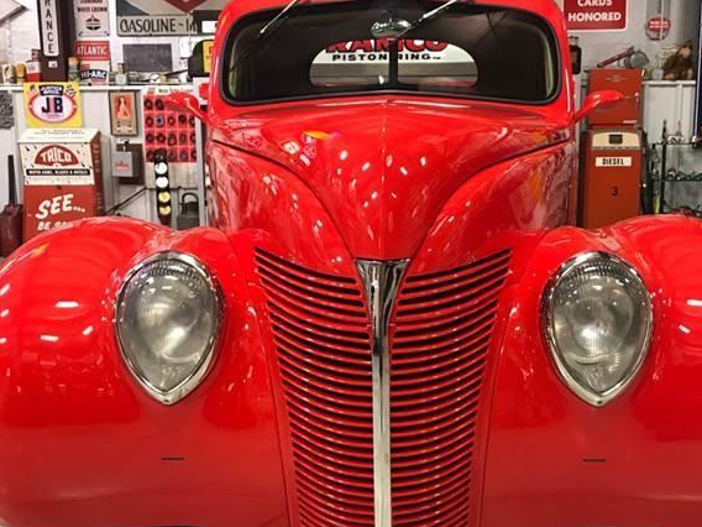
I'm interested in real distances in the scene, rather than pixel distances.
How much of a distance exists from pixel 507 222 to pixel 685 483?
66 cm

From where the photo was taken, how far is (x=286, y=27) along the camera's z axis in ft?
8.89

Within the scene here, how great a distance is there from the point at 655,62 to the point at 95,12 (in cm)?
588

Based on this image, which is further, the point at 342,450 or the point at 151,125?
the point at 151,125

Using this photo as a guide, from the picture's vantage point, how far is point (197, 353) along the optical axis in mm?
1636

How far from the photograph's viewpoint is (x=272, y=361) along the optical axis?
164 cm

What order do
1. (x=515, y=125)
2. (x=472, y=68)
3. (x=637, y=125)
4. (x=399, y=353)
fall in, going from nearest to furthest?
(x=399, y=353) → (x=515, y=125) → (x=472, y=68) → (x=637, y=125)

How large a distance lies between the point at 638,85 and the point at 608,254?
6.42 m

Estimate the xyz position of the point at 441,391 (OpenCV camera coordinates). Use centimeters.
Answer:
(18, 26, 158)

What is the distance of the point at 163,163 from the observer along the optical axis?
25.8 feet

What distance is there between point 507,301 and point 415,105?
62 centimetres

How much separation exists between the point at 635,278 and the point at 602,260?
76 mm

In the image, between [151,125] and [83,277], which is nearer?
[83,277]

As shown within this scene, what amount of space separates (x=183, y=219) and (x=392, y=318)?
22.6 feet

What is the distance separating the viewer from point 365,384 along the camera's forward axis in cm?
155

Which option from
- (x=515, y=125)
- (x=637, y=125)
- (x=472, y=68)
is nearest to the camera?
(x=515, y=125)

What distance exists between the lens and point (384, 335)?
1.51m

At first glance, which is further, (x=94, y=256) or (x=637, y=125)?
(x=637, y=125)

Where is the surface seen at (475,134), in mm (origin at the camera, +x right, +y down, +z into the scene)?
(280, -290, 1777)

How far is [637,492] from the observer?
1.62m

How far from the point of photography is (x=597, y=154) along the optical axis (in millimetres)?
7231

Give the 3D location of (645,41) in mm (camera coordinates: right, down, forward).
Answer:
(3055, -2297, 8125)

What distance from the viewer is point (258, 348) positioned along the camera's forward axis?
1651 mm
